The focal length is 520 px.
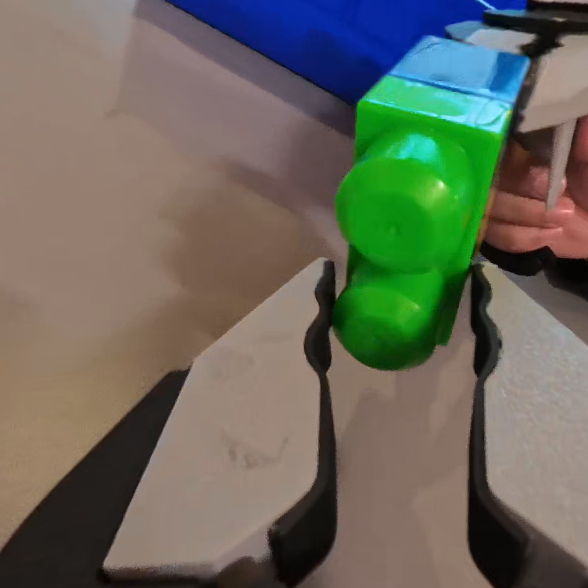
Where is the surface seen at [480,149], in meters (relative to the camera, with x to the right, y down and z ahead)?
(0.040, -0.031, 0.105)

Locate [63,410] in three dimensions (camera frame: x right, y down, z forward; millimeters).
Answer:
(-70, 38, 187)

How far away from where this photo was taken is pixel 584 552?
0.06 meters

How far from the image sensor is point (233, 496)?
0.242ft

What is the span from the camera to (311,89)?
36.8cm

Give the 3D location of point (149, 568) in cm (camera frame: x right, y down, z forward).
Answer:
(-1.6, 3.3, 6.7)

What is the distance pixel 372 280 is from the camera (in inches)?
4.54

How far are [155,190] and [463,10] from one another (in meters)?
0.20

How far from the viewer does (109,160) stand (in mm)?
266

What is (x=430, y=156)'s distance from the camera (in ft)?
0.33

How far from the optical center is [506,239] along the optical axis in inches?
9.92

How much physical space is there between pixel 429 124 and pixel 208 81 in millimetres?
257

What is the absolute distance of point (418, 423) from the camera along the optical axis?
0.22 m

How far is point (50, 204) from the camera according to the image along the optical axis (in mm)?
240
